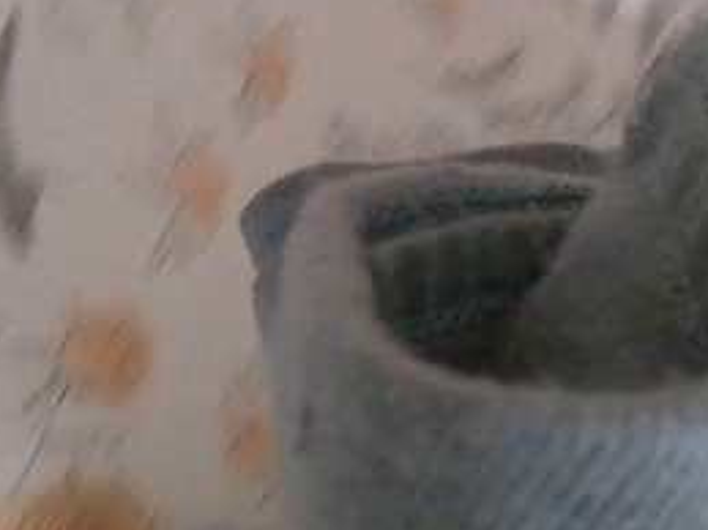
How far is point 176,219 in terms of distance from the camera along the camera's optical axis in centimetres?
23.4

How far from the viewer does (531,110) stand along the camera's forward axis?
300 millimetres

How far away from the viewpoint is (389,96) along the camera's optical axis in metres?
0.273

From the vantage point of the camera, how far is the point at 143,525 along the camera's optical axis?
214mm

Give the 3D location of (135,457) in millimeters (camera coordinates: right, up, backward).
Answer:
(-44, -39, -217)

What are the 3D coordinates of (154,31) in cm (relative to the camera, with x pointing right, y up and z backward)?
(-4.4, 5.1, -24.1)

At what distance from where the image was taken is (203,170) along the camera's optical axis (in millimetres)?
240

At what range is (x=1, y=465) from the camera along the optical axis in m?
0.202

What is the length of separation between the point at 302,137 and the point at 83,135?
0.053 meters

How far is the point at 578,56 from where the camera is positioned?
0.316m

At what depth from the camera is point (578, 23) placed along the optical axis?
319 mm

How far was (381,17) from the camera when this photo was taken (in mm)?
278

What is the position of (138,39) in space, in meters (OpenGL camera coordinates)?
(-0.047, 0.049, -0.238)
